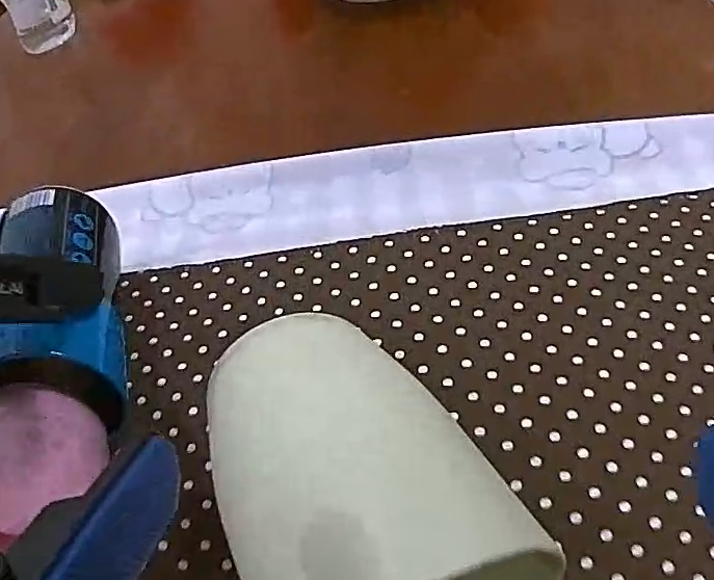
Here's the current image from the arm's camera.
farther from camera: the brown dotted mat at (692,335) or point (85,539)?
the brown dotted mat at (692,335)
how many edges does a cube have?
twelve edges
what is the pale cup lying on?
the pale cup is lying on a dark brown cloth with white dots.
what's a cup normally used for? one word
drinking
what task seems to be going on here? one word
grasping
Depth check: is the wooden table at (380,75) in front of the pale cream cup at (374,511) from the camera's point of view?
no
